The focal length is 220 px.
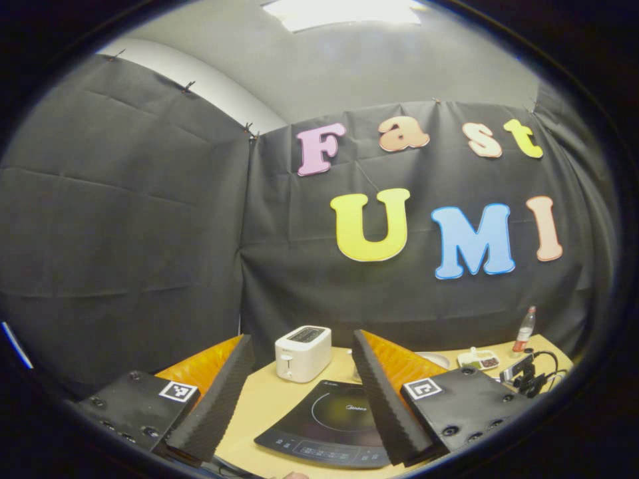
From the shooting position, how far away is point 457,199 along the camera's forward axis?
2.654 ft

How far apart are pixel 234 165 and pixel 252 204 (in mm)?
326

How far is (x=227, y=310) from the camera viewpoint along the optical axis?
0.970m

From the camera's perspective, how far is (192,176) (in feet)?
2.930

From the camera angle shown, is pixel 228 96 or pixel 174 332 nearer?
pixel 174 332

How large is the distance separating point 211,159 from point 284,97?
1.982m

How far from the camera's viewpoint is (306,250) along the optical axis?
1.038m

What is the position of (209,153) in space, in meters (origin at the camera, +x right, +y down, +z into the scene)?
(-0.617, -0.571, 1.012)

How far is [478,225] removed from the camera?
2.453 ft

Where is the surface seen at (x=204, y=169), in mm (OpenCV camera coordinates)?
(-613, -439, 972)

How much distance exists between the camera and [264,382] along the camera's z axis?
56.3 cm

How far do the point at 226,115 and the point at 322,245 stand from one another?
122.1cm

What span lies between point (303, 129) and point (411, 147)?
72.6 cm

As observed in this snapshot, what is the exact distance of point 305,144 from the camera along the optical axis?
1.206m

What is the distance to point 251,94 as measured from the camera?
2063mm

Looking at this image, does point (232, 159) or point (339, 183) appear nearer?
point (339, 183)

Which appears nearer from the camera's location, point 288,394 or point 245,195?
point 288,394

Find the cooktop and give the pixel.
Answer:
[331,416]
